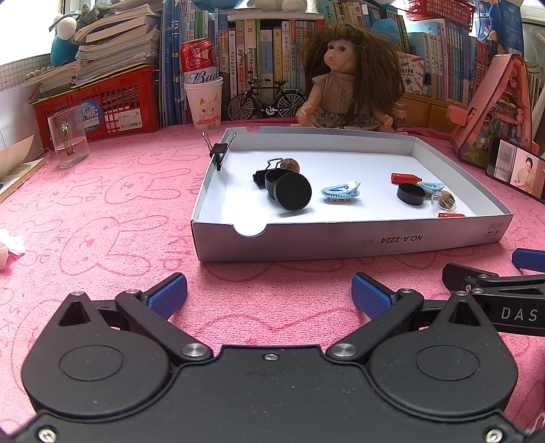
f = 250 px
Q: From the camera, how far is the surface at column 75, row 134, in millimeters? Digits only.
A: 337
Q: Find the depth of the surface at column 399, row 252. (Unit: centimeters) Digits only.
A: 17.7
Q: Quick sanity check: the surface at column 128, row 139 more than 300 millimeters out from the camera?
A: Yes
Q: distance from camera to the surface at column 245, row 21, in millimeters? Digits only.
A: 420
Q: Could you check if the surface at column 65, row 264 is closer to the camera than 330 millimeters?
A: Yes
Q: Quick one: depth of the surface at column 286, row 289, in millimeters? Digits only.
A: 157
